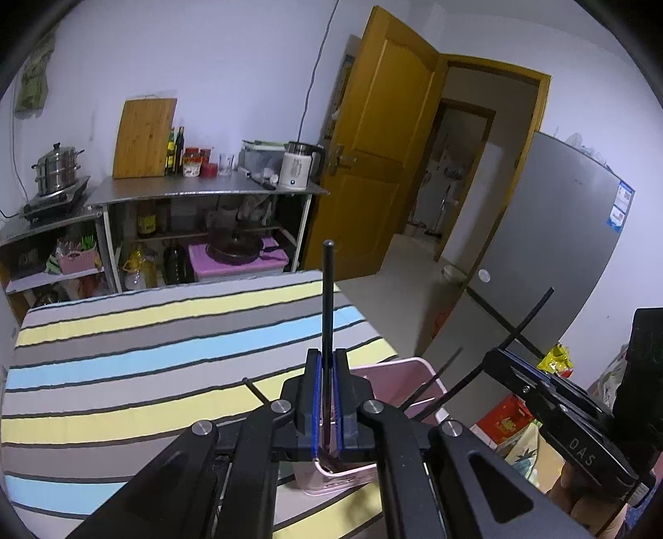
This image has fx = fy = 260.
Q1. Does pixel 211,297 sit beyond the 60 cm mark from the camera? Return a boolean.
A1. false

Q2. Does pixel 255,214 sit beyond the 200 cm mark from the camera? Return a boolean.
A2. false

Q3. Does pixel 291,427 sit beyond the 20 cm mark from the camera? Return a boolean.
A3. false

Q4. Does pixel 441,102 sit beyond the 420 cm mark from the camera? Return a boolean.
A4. false

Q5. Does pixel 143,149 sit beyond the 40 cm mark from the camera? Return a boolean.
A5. true

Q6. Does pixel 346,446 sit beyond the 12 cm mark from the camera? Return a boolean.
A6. false

